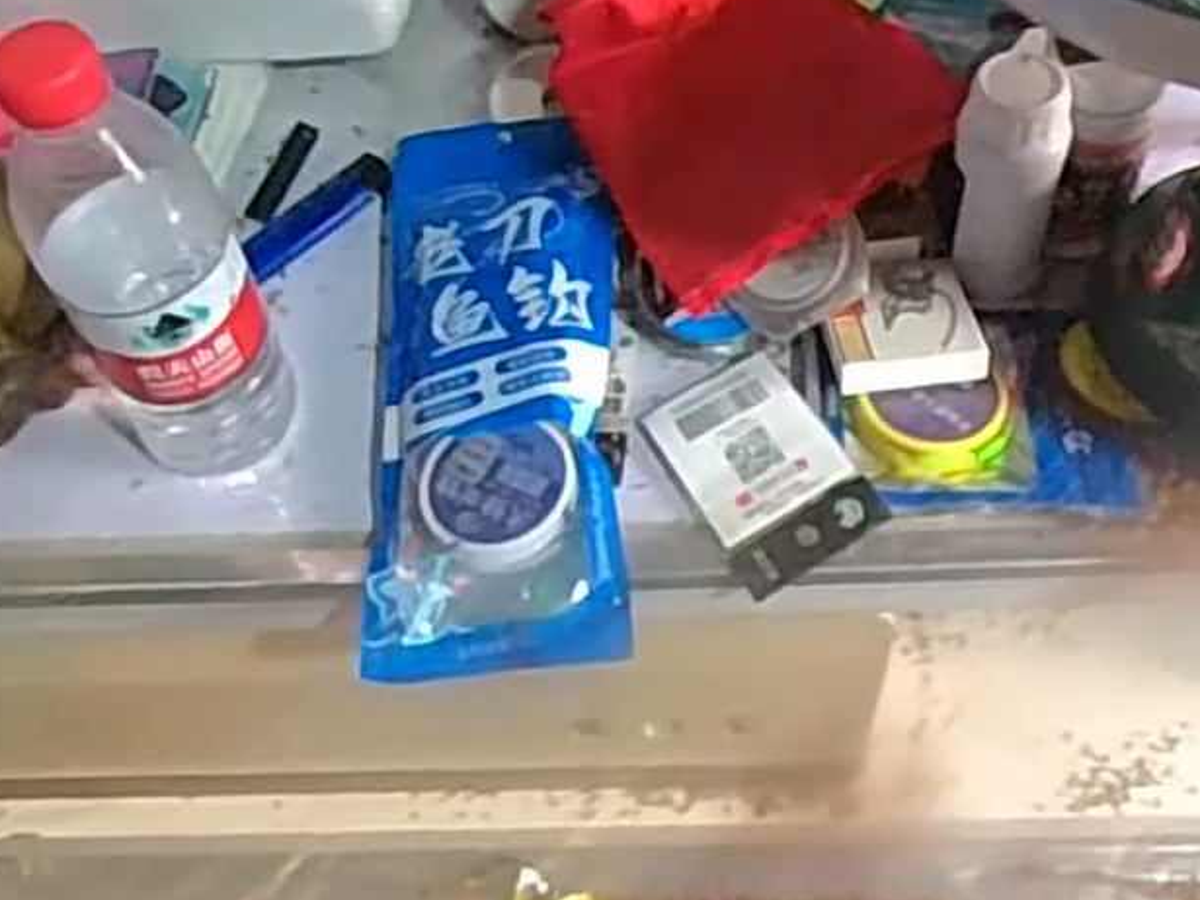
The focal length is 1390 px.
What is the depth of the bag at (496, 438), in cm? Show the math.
Opposite edges: (496, 123), (496, 674)
True span ≈ 22.4 cm
Span in the image = 674 - 123 = 551 px
Distance from the camera = focal length · true span / span in the image = 1390 · 22.4 / 551 = 56.5 cm
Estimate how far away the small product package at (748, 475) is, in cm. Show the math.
Opposite edges: (702, 378), (825, 561)
True span ≈ 8.5 cm
Span in the image = √((825 - 702)² + (561 - 378)²) = 220 px
Distance from the camera = focal length · true span / span in the image = 1390 · 8.5 / 220 = 53.7 cm
